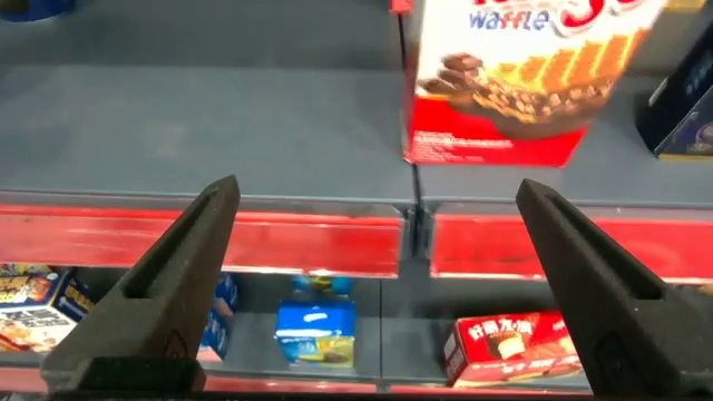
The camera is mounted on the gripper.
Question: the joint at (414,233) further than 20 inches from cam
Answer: no

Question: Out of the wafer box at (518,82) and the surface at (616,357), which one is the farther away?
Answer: the wafer box at (518,82)

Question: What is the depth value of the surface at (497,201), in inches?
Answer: 8.4 inches

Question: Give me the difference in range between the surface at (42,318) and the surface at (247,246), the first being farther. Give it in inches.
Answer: 10.0 inches

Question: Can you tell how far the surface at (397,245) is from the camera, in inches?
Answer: 8.6 inches

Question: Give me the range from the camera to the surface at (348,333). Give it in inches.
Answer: 18.1 inches

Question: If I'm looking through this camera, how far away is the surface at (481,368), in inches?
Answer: 18.2 inches

